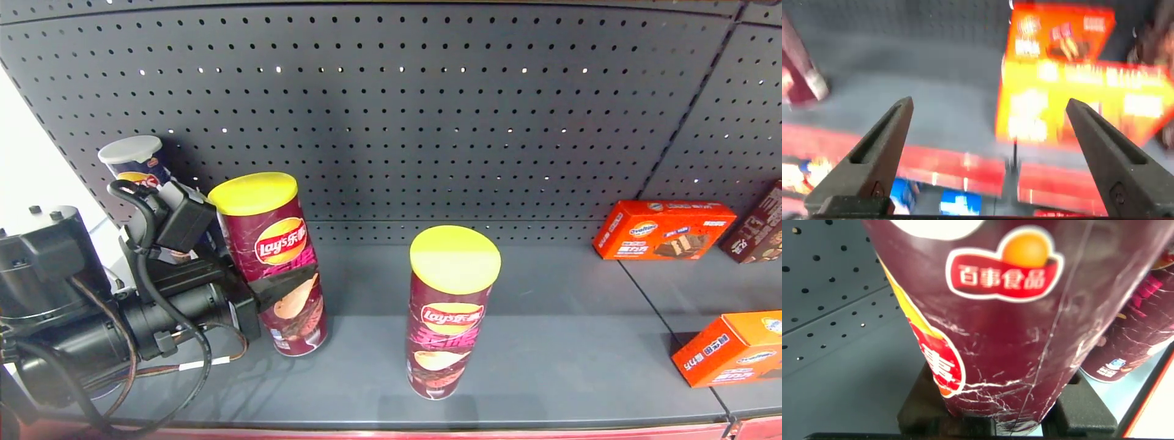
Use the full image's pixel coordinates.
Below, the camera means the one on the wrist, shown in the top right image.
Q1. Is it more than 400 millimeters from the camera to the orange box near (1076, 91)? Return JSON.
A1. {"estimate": false}

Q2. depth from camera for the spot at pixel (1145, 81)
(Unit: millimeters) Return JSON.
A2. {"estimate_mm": 205}

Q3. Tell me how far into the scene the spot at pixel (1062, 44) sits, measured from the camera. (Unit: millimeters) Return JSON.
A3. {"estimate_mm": 405}

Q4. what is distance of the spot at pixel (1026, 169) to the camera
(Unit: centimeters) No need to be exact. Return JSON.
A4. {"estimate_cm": 24}

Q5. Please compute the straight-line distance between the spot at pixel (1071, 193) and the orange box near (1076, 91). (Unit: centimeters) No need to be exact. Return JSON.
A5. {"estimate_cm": 11}

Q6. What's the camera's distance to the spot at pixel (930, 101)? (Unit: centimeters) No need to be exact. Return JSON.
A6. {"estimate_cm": 33}

